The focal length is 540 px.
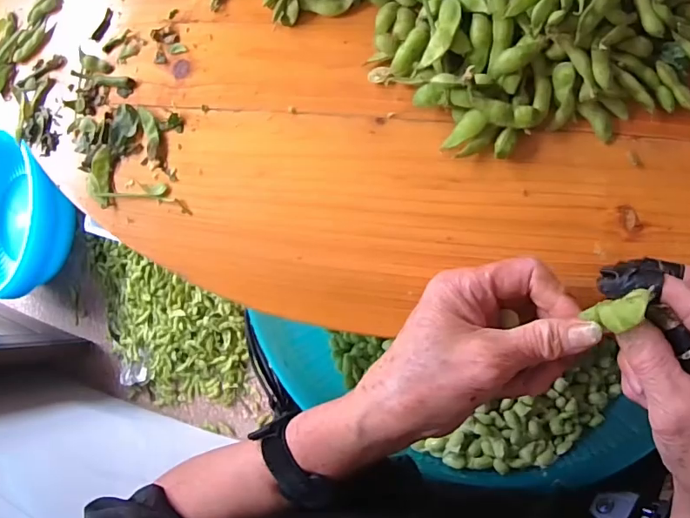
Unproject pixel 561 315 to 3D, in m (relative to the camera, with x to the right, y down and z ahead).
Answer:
(0.108, 0.032, 0.256)

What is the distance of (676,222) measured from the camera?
285 millimetres

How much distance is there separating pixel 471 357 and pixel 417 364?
0.026 m

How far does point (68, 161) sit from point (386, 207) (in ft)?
0.883

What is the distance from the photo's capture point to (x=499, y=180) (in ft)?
1.032

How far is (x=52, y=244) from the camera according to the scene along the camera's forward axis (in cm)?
113.4

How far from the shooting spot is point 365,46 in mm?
335

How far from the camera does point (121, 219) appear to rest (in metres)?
0.377

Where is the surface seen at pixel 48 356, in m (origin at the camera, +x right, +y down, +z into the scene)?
(-0.700, 0.255, 1.100)

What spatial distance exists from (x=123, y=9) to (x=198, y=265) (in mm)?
227

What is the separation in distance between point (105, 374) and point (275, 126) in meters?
1.108

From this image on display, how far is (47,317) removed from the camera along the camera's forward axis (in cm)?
127.7

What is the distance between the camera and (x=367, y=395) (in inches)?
10.42

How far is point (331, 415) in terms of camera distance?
0.276 metres

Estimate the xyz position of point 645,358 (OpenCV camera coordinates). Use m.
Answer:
(0.135, 0.052, 0.218)

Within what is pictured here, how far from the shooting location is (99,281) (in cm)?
123.1
